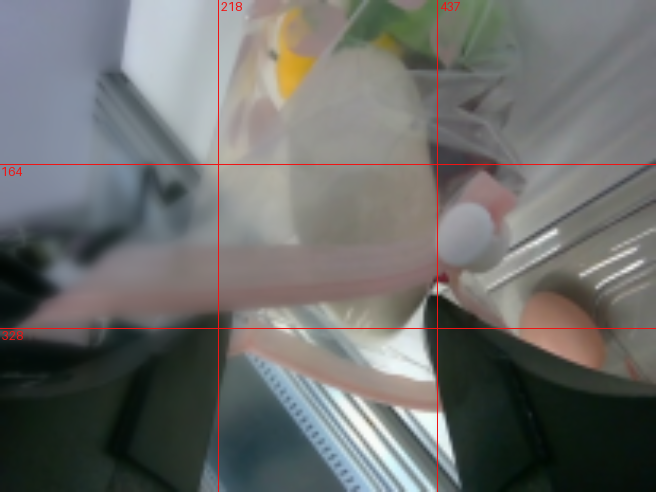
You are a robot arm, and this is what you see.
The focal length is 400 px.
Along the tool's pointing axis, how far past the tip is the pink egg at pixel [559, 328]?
About 3.9 centimetres along the axis.
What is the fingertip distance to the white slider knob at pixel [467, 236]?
roughly 6.1 centimetres
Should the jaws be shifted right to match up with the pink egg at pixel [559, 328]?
yep
